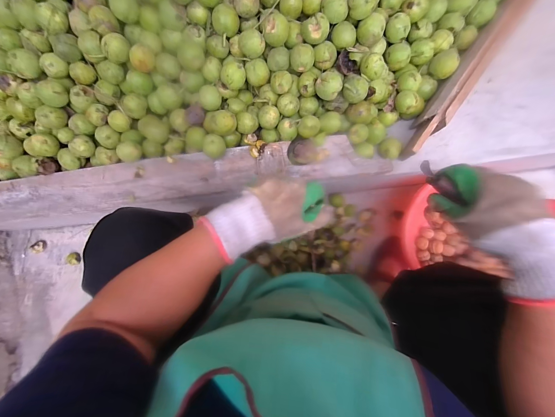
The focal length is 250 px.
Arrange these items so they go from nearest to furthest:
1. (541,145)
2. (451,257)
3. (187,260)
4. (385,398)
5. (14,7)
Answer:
1. (385,398)
2. (187,260)
3. (14,7)
4. (541,145)
5. (451,257)

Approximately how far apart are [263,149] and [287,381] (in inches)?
15.88

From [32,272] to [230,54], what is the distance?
87.6cm

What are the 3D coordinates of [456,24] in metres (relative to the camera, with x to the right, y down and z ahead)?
(0.347, -0.356, 0.491)

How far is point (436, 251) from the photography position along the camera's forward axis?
68.6 cm

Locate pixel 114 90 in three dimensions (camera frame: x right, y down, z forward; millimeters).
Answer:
(-313, -228, 487)

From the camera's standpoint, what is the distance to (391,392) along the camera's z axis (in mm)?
185

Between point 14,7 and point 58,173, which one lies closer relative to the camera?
point 14,7

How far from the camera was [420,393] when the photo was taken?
0.190 meters

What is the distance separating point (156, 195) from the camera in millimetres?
513

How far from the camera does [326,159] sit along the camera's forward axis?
49.8 cm

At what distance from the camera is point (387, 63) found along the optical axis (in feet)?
1.653

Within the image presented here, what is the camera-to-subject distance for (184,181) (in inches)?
20.02

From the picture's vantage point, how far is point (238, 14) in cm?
45.8

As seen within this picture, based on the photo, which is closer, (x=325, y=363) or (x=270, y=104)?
(x=325, y=363)

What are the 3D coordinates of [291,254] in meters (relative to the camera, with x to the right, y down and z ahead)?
(0.038, 0.127, 0.704)

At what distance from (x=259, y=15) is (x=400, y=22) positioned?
0.872 feet

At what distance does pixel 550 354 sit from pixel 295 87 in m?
0.503

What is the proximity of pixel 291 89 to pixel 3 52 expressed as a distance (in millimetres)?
522

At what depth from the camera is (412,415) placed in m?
0.174

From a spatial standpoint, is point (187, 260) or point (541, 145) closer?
point (187, 260)

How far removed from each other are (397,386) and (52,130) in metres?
0.686

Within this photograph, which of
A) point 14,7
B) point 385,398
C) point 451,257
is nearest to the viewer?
point 385,398
